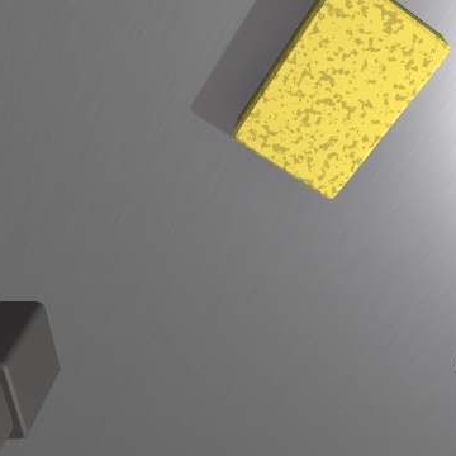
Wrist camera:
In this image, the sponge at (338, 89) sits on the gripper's right.
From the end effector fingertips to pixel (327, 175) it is 9.8 inches.
